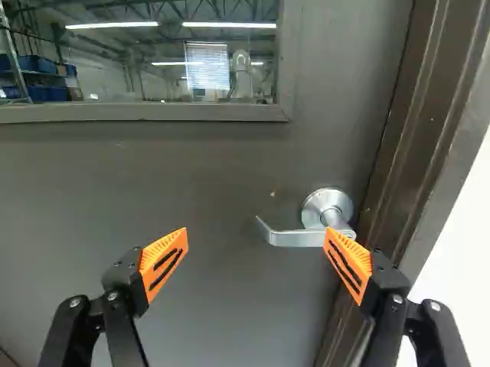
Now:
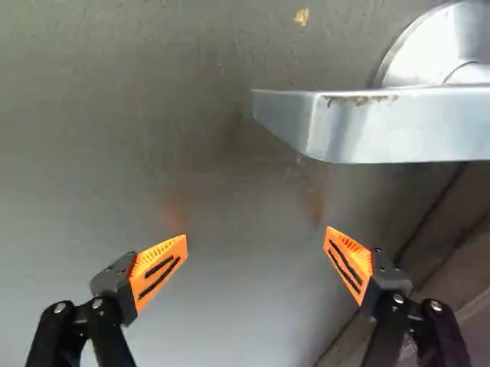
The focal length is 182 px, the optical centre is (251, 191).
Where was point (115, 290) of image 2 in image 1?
on the gripper
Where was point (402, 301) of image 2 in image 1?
on the gripper
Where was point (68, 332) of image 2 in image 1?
on the gripper
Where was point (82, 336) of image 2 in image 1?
on the gripper
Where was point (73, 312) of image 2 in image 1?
on the gripper
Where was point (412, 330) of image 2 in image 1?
on the gripper
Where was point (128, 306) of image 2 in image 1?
on the gripper
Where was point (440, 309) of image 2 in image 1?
on the gripper
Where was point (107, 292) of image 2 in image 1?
on the gripper
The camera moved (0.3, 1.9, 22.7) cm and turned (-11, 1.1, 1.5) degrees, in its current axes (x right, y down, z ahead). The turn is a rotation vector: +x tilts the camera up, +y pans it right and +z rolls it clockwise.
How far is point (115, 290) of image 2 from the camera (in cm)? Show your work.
Match in image 1: it moves with the camera, so can't triangulate
Depth by eye ≈ 10.0 cm
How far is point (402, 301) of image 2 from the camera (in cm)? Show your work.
Match in image 1: it moves with the camera, so can't triangulate
Depth by eye ≈ 10.1 cm
